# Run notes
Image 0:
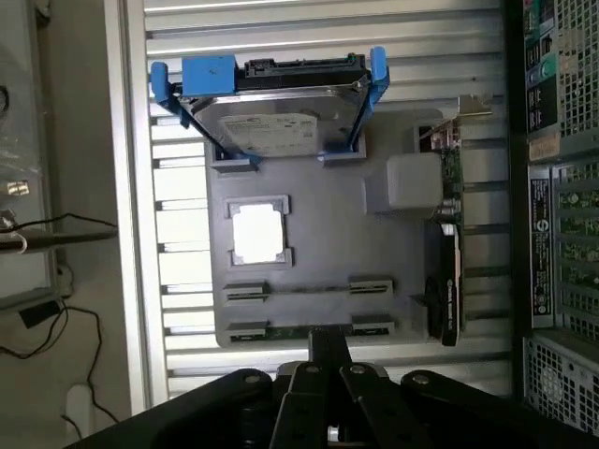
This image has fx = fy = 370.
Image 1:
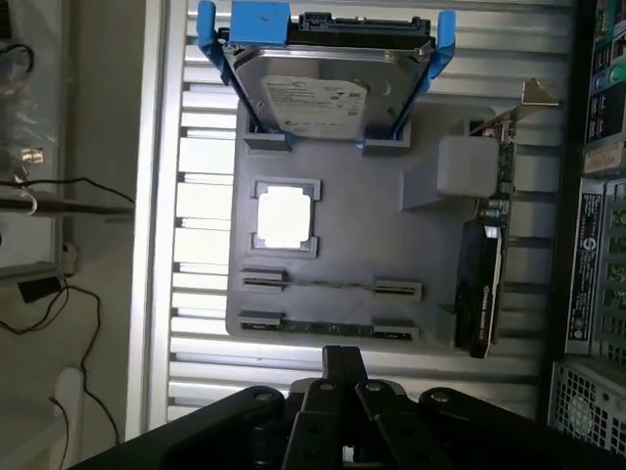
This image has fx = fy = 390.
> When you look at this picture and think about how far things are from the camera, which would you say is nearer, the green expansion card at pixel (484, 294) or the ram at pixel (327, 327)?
green expansion card
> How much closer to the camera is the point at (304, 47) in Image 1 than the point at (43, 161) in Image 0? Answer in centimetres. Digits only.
90.3
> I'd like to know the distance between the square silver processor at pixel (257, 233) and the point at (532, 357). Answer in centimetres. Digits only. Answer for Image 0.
26.4
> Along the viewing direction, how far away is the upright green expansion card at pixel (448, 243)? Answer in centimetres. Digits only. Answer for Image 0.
25.9
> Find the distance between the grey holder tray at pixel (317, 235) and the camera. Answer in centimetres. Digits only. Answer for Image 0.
33.3
